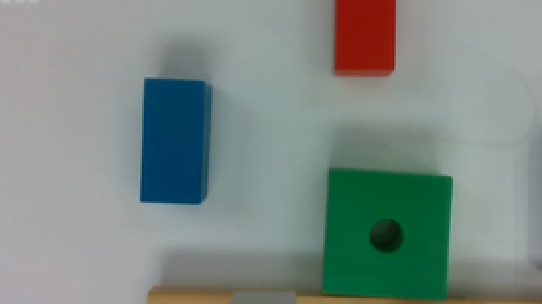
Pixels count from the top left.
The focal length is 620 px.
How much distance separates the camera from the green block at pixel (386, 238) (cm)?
30.3
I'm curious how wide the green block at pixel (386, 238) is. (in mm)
55
